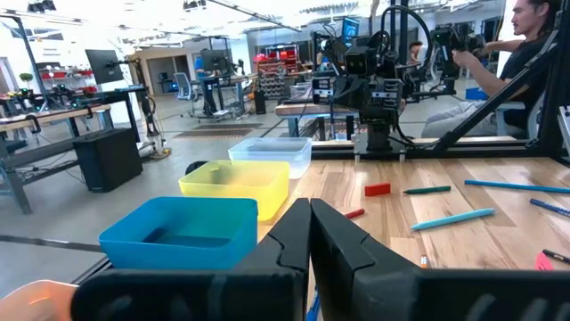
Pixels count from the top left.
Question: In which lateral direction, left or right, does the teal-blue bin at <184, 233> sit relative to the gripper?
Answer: Left, no doubt.

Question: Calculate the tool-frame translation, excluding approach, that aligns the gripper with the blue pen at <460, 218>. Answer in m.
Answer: Move the gripper 0.253 m to the right and 0.173 m down.

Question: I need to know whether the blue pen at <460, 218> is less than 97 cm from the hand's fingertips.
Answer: yes

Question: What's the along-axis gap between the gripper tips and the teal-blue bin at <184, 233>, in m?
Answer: 0.306 m or so.

